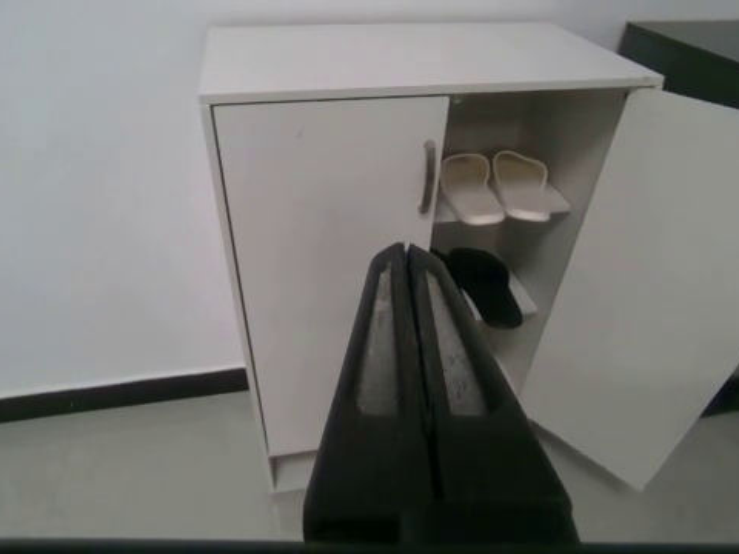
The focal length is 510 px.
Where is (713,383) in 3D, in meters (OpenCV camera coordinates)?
(0.431, 0.134, 0.632)

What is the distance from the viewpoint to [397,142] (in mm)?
499

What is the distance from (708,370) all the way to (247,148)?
1.993 ft

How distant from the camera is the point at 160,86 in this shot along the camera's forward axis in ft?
2.174

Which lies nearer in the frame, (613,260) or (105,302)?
(613,260)

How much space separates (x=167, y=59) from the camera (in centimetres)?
64.5

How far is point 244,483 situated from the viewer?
0.903 meters

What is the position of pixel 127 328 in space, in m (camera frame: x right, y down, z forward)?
(-0.433, 0.092, 0.894)

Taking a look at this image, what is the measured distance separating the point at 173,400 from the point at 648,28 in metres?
1.034

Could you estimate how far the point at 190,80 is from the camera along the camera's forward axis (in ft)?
2.166

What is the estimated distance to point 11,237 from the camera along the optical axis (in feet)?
2.443

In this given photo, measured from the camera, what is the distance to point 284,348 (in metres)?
0.641

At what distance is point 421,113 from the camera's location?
486 mm

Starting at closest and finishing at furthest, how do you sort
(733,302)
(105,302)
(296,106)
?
1. (296,106)
2. (733,302)
3. (105,302)

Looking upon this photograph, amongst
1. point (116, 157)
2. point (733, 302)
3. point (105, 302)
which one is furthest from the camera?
point (105, 302)

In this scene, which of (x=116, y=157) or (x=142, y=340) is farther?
(x=142, y=340)

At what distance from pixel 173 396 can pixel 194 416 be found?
2.44 inches

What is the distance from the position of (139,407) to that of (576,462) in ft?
2.847

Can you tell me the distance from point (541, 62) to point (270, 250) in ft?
1.144

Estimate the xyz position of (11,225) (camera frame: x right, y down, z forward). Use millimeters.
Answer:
(-525, -76, 733)

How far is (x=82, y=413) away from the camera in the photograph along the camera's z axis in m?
0.983

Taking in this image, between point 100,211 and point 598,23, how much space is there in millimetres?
784

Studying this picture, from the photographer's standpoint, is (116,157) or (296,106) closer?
(296,106)
